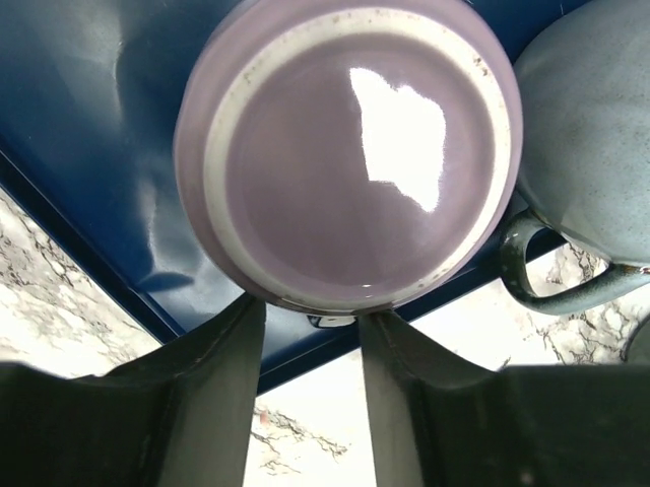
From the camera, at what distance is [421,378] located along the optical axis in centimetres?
6.8

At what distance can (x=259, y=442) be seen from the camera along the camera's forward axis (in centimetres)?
25.8

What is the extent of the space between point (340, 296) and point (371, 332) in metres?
0.013

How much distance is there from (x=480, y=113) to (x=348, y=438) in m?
0.243

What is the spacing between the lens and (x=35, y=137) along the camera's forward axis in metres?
0.150

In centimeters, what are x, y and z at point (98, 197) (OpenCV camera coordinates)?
(-9.6, -2.1, 16.5)

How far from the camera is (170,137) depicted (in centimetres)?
15.8

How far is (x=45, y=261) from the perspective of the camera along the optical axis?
0.579 ft

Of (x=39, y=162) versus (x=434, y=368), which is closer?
(x=434, y=368)

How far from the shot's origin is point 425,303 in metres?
0.213

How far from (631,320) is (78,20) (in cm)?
33.7

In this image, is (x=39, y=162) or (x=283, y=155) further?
(x=39, y=162)

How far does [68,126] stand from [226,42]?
106mm

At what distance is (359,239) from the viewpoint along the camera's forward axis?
103 millimetres

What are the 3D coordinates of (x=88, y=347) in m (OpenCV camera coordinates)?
(-0.123, 0.051, 0.202)

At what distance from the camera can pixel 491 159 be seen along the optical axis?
98mm

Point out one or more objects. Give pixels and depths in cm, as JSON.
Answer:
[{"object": "purple mug", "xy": [350, 152], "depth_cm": 9.3}, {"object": "grey-blue mug", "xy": [594, 142], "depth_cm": 11.3}]

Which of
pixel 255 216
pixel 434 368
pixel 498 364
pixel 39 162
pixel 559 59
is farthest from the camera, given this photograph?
pixel 498 364
